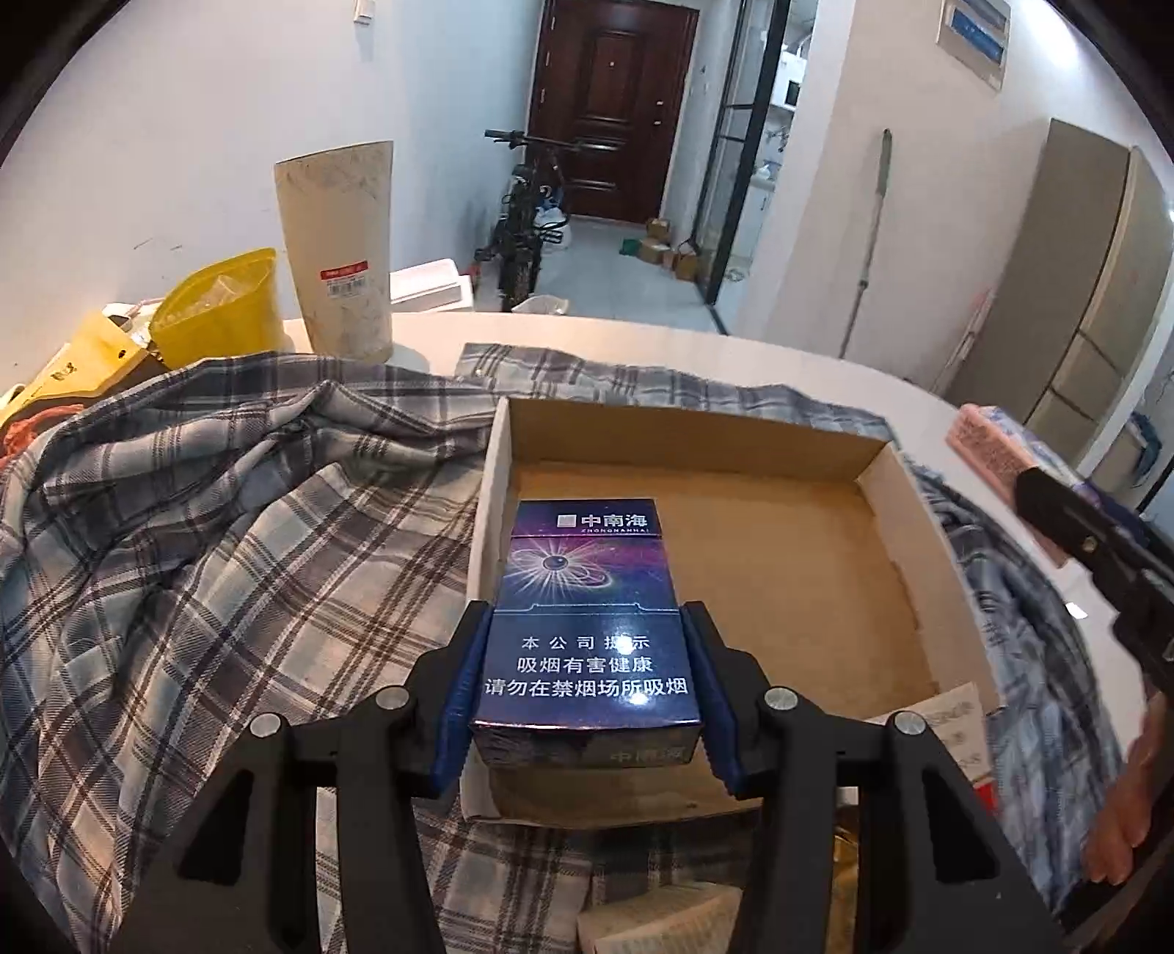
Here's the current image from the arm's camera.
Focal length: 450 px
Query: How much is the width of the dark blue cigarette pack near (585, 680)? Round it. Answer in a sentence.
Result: The estimated width of the dark blue cigarette pack near (585, 680) is 2 inches.
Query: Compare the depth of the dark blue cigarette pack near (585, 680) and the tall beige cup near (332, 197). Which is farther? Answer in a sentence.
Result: Comparing how far the dark blue cigarette pack near (585, 680) and the tall beige cup near (332, 197) are from the camera, the farther is the tall beige cup.
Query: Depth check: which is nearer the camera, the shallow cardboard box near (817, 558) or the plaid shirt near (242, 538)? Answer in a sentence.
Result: In this photo, of the shallow cardboard box near (817, 558) and the plaid shirt near (242, 538), the one closer to the camera is the plaid shirt.
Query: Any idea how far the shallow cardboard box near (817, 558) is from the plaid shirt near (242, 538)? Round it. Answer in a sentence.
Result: Taking depth into account, the shallow cardboard box near (817, 558) and the plaid shirt near (242, 538) are 12 inches apart.
